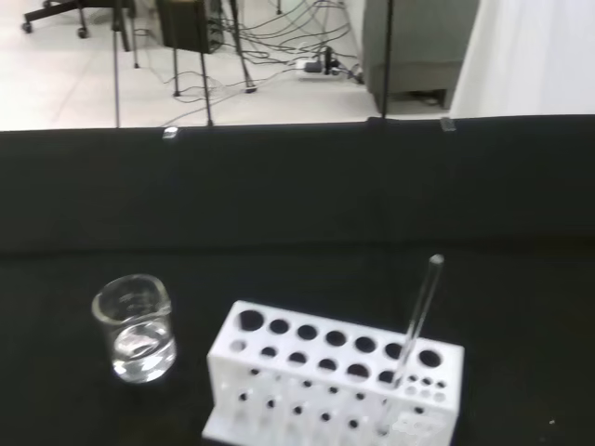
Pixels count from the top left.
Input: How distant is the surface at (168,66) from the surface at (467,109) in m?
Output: around 1.77 m
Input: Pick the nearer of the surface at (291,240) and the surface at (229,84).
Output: the surface at (291,240)
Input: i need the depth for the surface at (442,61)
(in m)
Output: around 2.43 m
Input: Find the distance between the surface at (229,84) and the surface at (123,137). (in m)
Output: around 1.94 m
